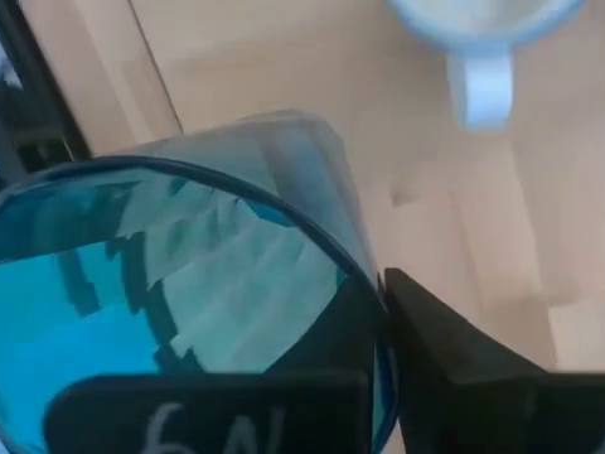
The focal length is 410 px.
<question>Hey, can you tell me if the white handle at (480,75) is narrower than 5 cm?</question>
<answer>Yes</answer>
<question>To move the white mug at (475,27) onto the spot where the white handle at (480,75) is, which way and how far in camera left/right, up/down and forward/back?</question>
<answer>Right: 0.6 cm, down: 1.3 cm, forward: 1.2 cm</answer>
